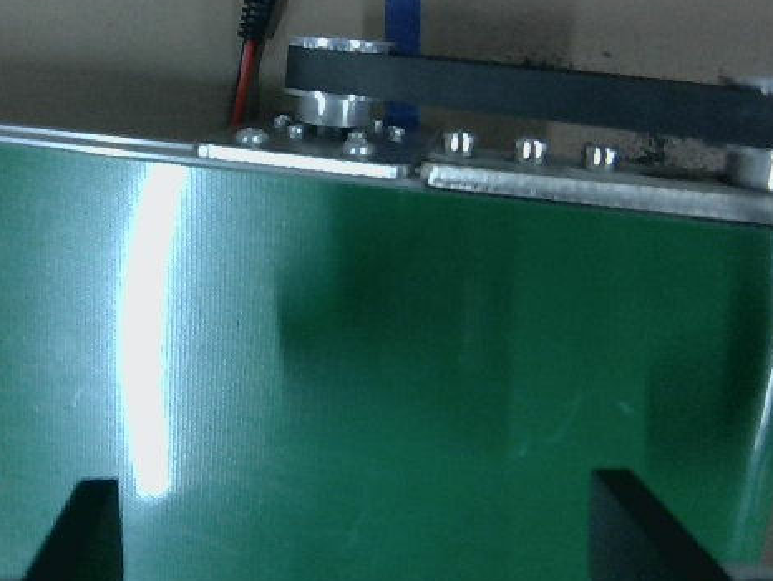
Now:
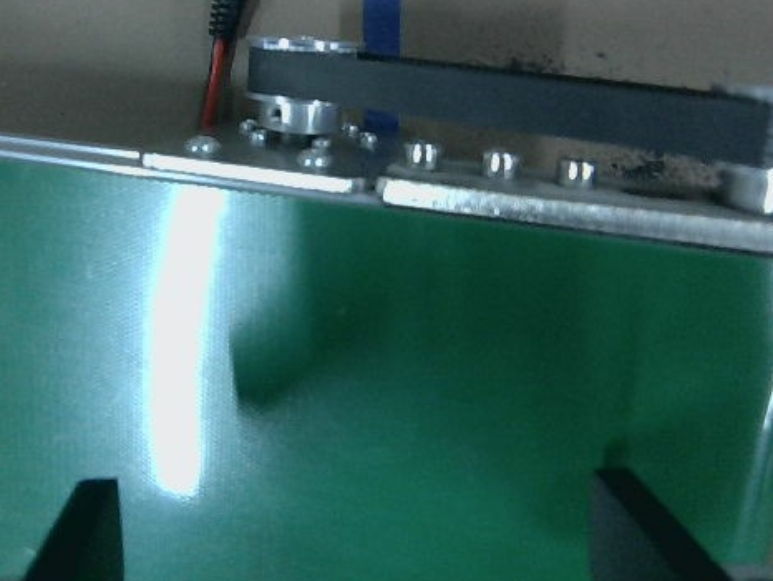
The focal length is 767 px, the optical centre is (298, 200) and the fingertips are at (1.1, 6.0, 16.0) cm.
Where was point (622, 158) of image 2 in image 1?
[630, 147]
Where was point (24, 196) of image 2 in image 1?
[56, 183]
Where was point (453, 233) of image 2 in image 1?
[488, 212]
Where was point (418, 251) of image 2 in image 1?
[454, 230]
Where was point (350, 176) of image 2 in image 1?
[395, 163]
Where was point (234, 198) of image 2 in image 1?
[281, 185]
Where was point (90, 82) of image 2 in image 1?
[118, 81]
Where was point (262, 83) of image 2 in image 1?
[301, 80]
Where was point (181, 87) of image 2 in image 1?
[209, 85]
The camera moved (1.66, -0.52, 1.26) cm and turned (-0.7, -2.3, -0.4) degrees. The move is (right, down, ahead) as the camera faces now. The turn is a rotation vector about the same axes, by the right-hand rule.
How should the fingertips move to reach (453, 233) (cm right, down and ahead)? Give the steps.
In image 1: (488, 212)
Lens distortion: small
With the camera's turn undone = (488, 212) rotated by (0.7, 2.3, 0.4) degrees = (521, 204)
Shift in x = 521 − 453 = 68 px
Pixels from centre = 521 − 298 = 223 px
Depth = (focal length × move right − pixels from centre × move ahead) / shift = (767 × 1.66 − 223 × 1.26) / 68 = (1273.22 − 280.98) / 68 = 992.24 / 68 = 14.6 cm
Right of the camera = (x − centre x) × depth / focal length = (453 − 298) × 14.6 / 767 = 3.0 cm
Down from the camera = (y − centre y) × depth / focal length = (233 − 200) × 14.6 / 767 = 0.6 cm
From the fingertips = (right, down, depth) − fingertips = (3.0, 0.6, 14.6) − (1.1, 6.0, 16.0) = (1.9, -5.4, -1.4) cm
If I closed now, would that point be between the fingertips? no
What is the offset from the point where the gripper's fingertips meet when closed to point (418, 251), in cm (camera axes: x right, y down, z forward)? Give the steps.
In image 1: (454, 230)
Lens distortion: small
With the camera's turn undone = (454, 230) rotated by (0.7, 2.3, 0.4) degrees = (486, 222)
Shift in x = 486 − 418 = 68 px
Pixels from centre = 486 − 298 = 188 px
Depth = (focal length × move right − pixels from centre × move ahead) / shift = (767 × 1.66 − 188 × 1.26) / 68 = (1273.22 − 236.88) / 68 = 1036.34 / 68 = 15.2 cm
Right of the camera = (x − centre x) × depth / focal length = (418 − 298) × 15.2 / 767 = 2.4 cm
Down from the camera = (y − centre y) × depth / focal length = (251 − 200) × 15.2 / 767 = 1.0 cm
From the fingertips = (right, down, depth) − fingertips = (2.4, 1.0, 15.2) − (1.1, 6.0, 16.0) = (1.3, -5.0, -0.8) cm
If I closed now, would that point be between the fingertips? no
